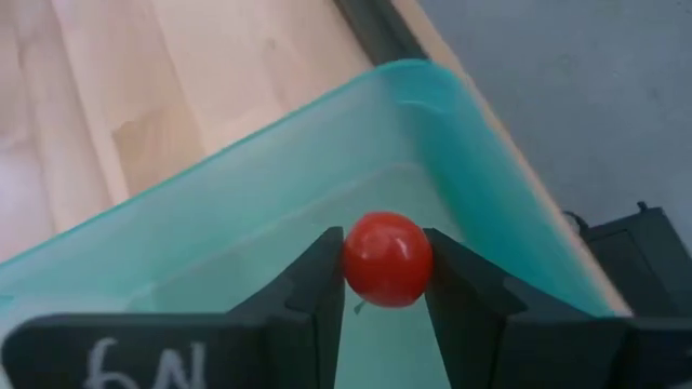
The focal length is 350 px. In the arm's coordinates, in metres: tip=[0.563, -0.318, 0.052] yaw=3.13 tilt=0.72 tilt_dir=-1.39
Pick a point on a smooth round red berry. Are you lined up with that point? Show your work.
Smooth round red berry: pixel (388, 257)
Going straight down, the gripper lands at: (378, 254)
Offset right in the picture ≈ 0.004 m
Offset up in the picture ≈ -0.005 m
Picture right, in the arm's axes = (cos(yaw), sin(yaw)) = (cos(3.13), sin(3.13)) = (-1.000, 0.012)
Picture up, in the arm's axes = (-sin(yaw), cos(yaw)) = (-0.012, -1.000)
Move = offset right × picture right + offset up × picture up = 0.004 × (-1.000, 0.012) + (-0.005) × (-0.012, -1.000) = (-0.004, 0.005) m
New position = tip + move = (0.563, -0.318) + (-0.004, 0.005) = (0.559, -0.313) m
Length of the move = √((-0.004)² + 0.005²) = 0.006 m
Lined up (within 0.02 m)? 0.006 < 0.02, so yes
